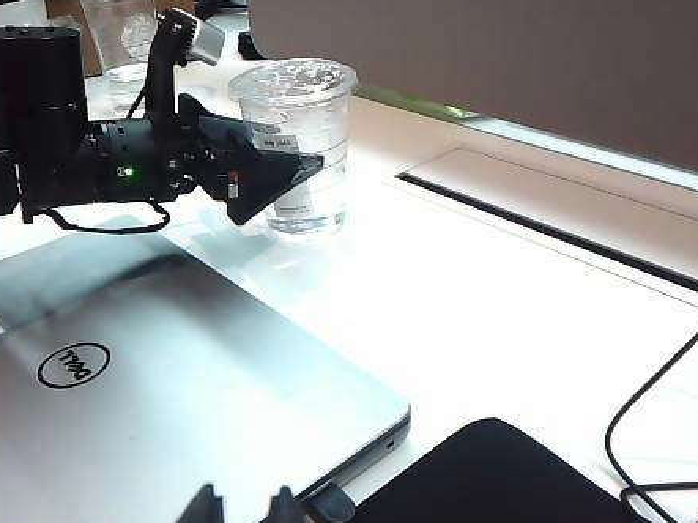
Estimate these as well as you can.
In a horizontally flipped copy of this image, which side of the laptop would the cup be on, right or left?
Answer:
left
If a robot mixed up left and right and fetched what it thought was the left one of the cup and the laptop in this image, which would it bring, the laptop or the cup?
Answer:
the cup
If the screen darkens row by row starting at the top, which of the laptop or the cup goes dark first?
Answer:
the cup
